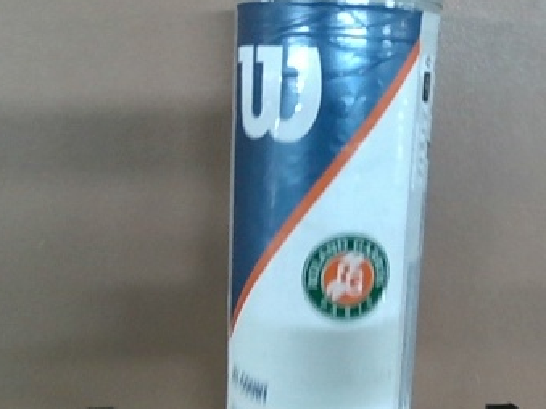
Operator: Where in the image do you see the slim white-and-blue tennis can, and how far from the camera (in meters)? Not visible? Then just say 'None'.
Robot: (326,287), 0.201 m
